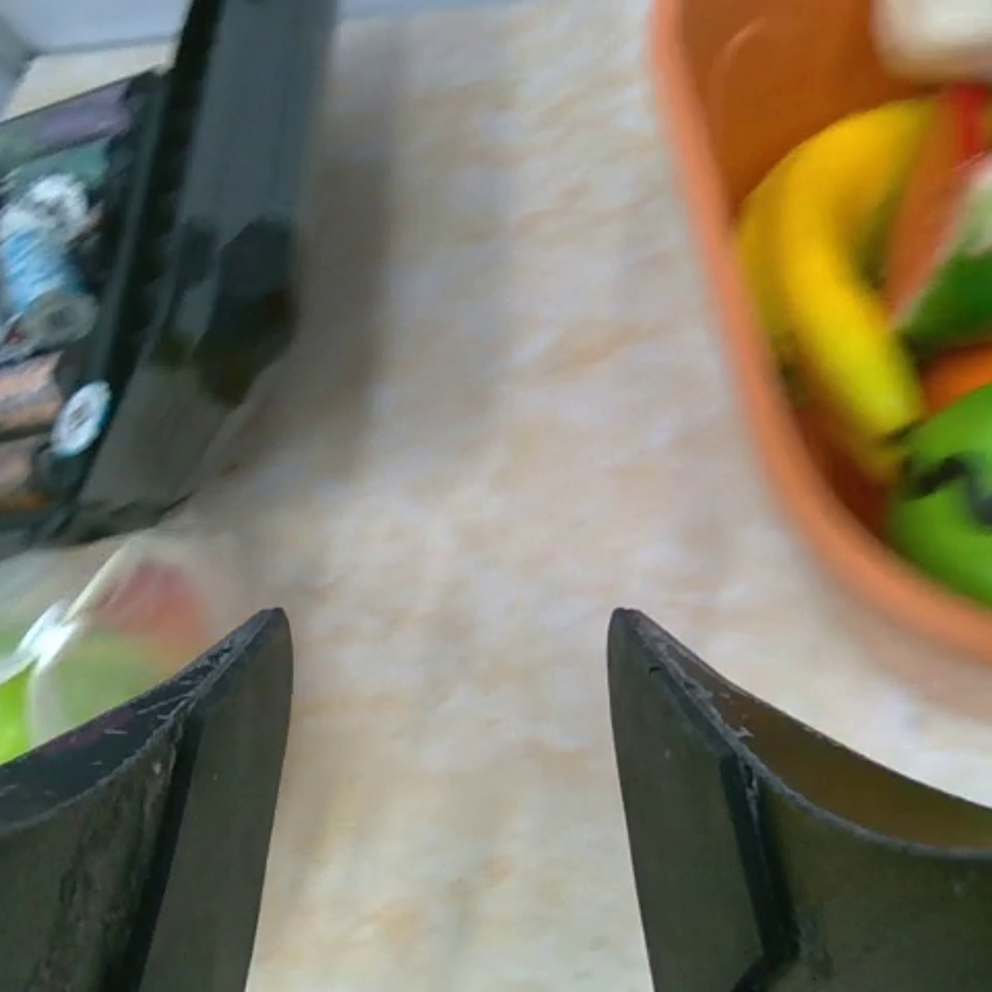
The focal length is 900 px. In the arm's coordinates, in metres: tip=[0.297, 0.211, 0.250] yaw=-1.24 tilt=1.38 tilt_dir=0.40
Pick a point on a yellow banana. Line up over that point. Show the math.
Yellow banana: at (817, 211)
Where the gripper would land: (675, 828)
Gap right in the image: about 0.088 m
Gap up in the image: about 0.185 m
Image right, in the arm's axes = (cos(yaw), sin(yaw)) = (cos(-1.24), sin(-1.24)) = (0.325, -0.946)
Image up, in the arm's axes = (-sin(yaw), cos(yaw)) = (0.946, 0.325)
Move = gap right * image right + gap up * image up = 0.088 * (0.325, -0.946) + 0.185 * (0.946, 0.325) = (0.204, -0.023) m
Goal = tip + move = (0.297, 0.211) + (0.204, -0.023) = (0.501, 0.188) m
Distance to move = sqrt(0.204^2 + (-0.023)^2) = 0.205 m
Lined up already (within 0.02 m)? 0.205 >= 0.02, so no
